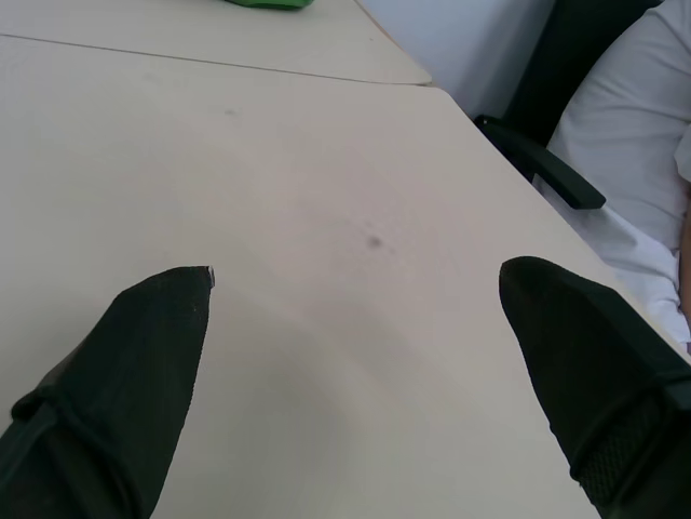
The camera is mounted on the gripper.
Let me check the distance from pixel (336, 249) to pixel (389, 254). In meters, please. Round it. Answer in JSON. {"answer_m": 0.03}
Tell which is farther away: pixel (623, 131) or pixel (574, 353). Answer in JSON. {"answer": "pixel (623, 131)"}
Compare the depth of pixel (202, 300) and pixel (566, 32). Which is farther? Answer in JSON. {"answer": "pixel (566, 32)"}
What's the depth of pixel (336, 249) in this frame? In meters, please. Round it. Answer in JSON. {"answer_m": 0.20}
camera distance: pixel (389, 254) less than pixel (552, 61)? Answer in JSON. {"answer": true}
